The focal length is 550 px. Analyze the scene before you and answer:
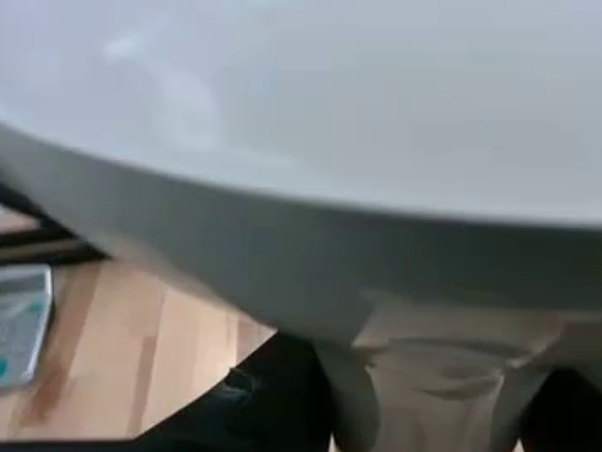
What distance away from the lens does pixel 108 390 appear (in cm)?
61.3

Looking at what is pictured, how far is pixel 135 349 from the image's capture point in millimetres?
649

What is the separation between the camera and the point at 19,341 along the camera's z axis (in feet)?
2.164

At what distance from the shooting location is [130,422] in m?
0.578

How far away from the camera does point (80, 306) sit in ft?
2.340

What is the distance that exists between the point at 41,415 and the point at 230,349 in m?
0.196

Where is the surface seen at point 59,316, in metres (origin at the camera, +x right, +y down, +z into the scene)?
(-0.285, 0.109, 0.706)

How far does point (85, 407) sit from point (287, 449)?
598 millimetres

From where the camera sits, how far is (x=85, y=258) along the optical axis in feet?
2.528

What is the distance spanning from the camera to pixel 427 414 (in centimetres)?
7.7

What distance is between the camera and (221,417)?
64 mm

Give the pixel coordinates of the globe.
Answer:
(419, 100)

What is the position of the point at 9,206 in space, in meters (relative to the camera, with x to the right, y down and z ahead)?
(-0.340, -0.023, 0.704)
